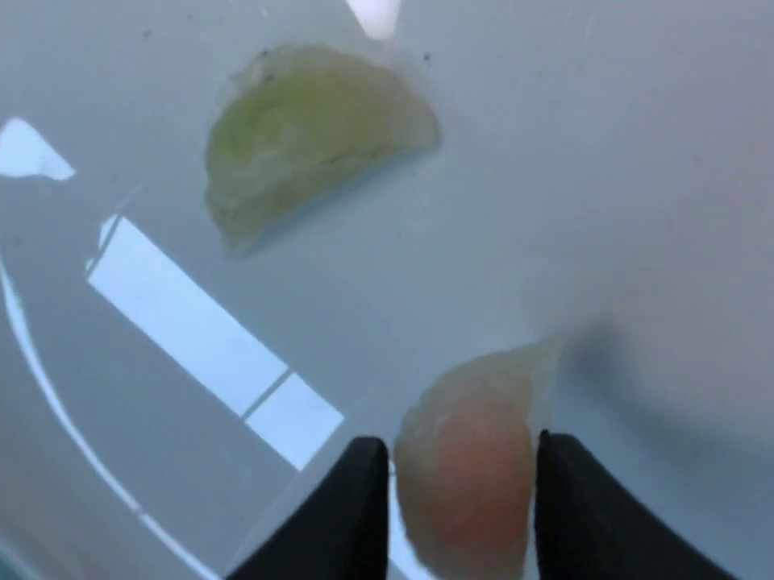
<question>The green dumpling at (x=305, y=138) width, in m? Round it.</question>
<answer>0.03 m.</answer>
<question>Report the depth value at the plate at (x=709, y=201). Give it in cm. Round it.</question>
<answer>13 cm.</answer>
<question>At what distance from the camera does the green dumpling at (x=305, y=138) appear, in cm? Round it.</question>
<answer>14 cm.</answer>
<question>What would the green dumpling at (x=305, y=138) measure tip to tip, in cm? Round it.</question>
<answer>5 cm.</answer>
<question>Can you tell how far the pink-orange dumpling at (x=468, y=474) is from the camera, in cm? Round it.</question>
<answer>12 cm.</answer>
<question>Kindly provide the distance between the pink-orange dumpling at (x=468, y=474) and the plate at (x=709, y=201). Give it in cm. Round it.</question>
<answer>7 cm.</answer>
